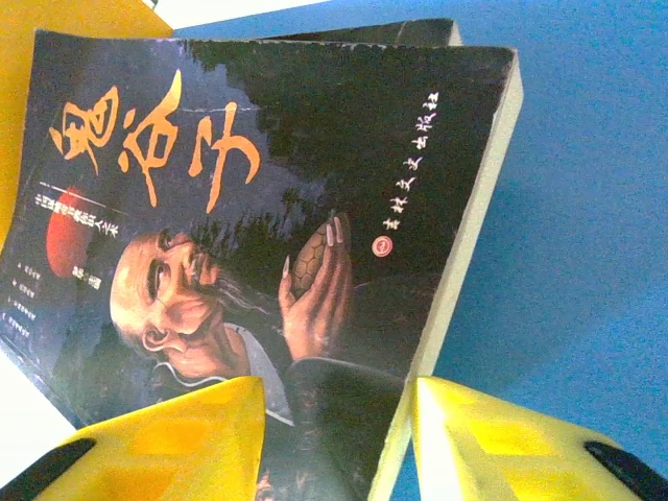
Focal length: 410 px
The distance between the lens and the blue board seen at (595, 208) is one hundred twenty-one millimetres.
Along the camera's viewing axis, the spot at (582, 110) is one hundred thirty millimetres out.
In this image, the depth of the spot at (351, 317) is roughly one hundred millimetres.
